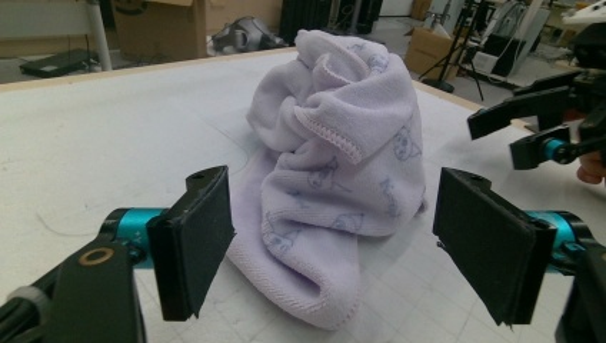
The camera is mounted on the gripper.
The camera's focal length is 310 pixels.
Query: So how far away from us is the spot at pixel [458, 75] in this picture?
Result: About 2.862 m from the camera.
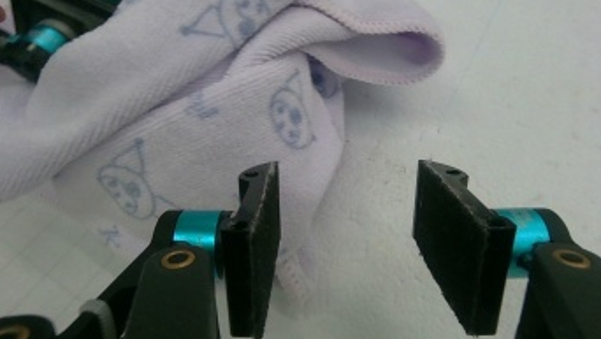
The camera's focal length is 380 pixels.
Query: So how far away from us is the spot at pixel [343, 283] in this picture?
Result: About 0.146 m from the camera.
